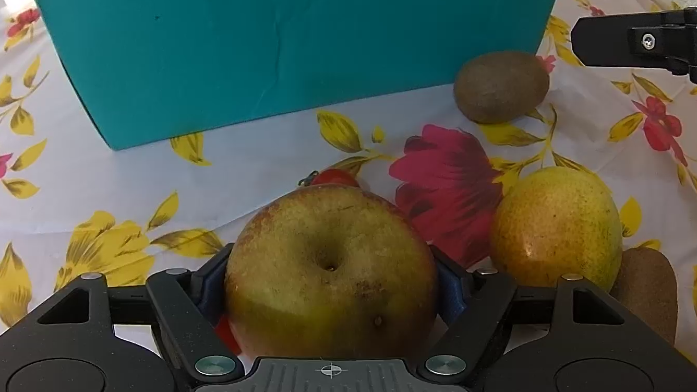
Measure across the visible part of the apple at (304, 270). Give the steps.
Actual size ≈ 6.1 cm
Endpoints: (227, 269), (437, 272)
Apparent size = √((437 − 227)² + (272 − 269)²) = 210 px
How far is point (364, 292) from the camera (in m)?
0.096
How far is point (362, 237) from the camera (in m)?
0.108
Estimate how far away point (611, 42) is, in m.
0.107
